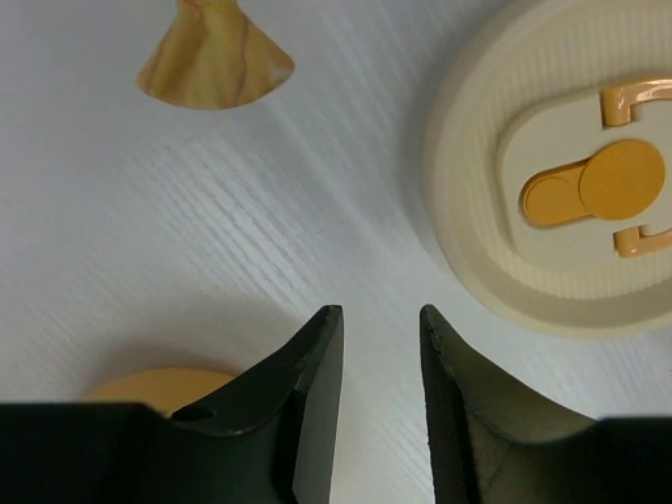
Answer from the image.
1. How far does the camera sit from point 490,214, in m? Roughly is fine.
0.15 metres.
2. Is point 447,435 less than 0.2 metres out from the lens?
Yes.
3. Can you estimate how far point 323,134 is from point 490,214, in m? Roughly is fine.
0.06 metres.
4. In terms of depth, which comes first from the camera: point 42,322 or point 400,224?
Point 400,224.
